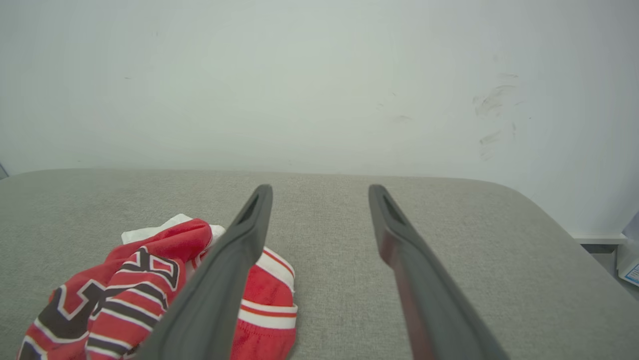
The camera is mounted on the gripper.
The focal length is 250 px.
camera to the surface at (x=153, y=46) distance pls 21.0 inches
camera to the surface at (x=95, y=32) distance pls 20.7 inches
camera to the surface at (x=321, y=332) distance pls 8.4 inches
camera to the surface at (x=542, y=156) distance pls 23.2 inches
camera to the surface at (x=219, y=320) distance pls 2.4 inches
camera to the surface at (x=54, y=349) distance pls 5.2 inches
